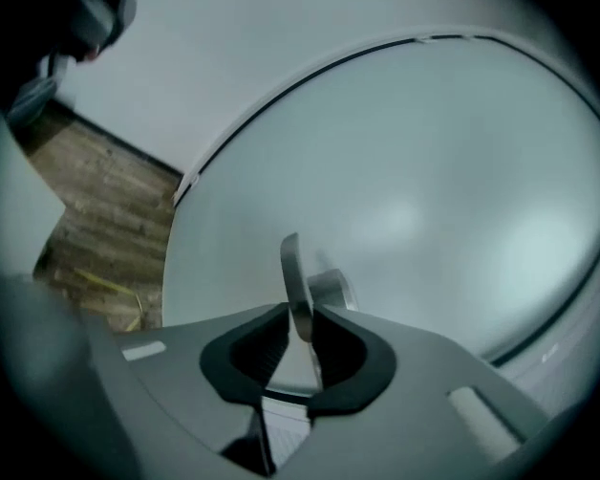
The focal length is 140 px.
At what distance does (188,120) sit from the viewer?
0.549 m

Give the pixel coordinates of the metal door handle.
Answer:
[292,272]

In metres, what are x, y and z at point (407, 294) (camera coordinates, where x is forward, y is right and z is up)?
(0.149, 0.134, -0.069)

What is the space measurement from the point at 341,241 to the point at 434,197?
0.149m

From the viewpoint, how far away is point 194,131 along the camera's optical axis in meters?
0.614

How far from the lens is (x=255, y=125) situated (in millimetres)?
489

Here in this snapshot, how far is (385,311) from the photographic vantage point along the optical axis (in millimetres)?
158

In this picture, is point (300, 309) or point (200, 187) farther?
point (200, 187)

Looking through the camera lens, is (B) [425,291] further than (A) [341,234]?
No

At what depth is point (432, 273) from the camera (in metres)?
0.138

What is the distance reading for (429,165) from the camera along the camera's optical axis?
0.158 m

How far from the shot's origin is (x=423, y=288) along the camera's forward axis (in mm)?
140

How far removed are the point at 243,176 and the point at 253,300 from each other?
35.4cm

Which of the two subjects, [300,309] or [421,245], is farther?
[421,245]

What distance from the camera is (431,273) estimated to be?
138 millimetres

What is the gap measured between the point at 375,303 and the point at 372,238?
0.288ft

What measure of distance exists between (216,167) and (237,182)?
0.298 m

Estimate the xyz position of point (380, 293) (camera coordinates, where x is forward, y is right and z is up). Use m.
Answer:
(0.166, 0.104, -0.069)
